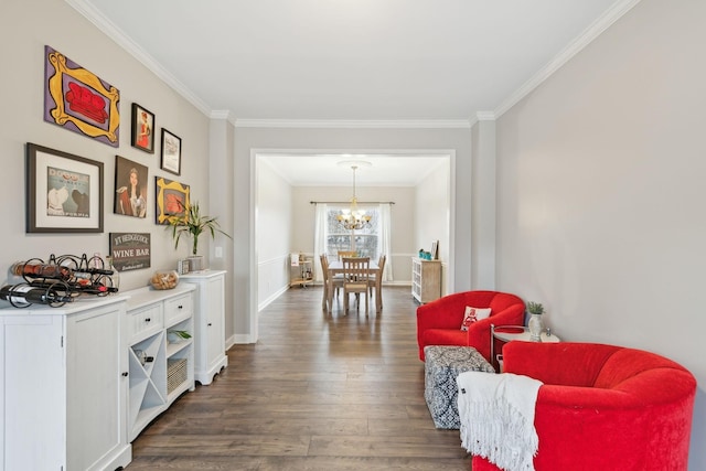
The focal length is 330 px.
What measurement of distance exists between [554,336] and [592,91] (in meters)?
1.74

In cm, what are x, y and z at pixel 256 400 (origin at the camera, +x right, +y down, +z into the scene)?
(-77, 132, 259)

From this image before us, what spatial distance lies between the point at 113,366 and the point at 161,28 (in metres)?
2.14

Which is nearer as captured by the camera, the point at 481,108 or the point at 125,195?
the point at 125,195

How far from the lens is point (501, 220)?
353 cm

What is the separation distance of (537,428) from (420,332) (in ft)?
6.43

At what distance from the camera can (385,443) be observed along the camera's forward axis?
6.76 ft

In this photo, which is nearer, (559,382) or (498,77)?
(559,382)

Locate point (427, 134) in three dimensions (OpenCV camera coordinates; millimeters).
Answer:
(884, -1205, 3861)

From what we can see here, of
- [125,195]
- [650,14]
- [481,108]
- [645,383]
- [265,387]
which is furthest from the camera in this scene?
[481,108]

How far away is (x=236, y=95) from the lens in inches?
126

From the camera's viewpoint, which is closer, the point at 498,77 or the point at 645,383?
the point at 645,383

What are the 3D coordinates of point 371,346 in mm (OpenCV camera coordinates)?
(213, 1303, 3801)

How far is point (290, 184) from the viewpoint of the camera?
8258 mm

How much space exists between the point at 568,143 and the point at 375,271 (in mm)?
3566

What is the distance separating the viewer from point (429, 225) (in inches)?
270

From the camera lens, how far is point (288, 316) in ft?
17.1

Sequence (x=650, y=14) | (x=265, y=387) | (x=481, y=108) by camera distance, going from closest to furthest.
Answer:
(x=650, y=14) < (x=265, y=387) < (x=481, y=108)

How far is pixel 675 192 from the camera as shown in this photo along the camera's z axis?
1.60 m

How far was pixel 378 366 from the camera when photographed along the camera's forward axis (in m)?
3.24

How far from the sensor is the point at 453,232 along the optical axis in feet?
12.7

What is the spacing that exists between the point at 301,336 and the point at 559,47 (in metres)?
3.87

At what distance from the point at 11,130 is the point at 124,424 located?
165 cm
